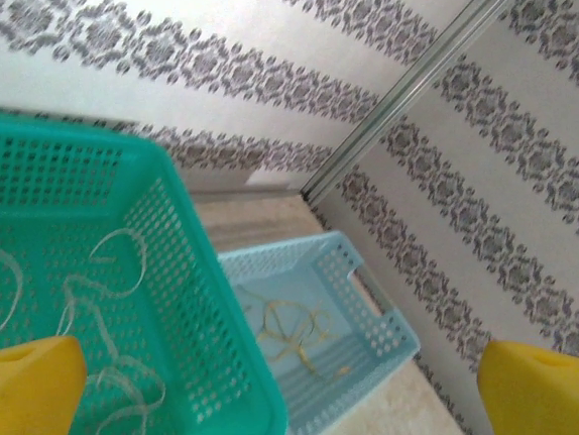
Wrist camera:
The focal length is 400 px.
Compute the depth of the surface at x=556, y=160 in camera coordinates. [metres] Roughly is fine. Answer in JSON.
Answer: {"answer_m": 0.59}
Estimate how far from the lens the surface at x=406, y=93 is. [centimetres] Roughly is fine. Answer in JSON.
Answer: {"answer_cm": 70}
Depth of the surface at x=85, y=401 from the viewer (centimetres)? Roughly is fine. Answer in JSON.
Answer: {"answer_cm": 34}
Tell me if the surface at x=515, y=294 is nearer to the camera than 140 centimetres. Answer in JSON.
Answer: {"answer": true}
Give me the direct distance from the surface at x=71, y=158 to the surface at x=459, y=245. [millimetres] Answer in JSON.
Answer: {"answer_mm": 604}
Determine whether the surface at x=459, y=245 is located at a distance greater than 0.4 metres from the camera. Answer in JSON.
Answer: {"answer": true}
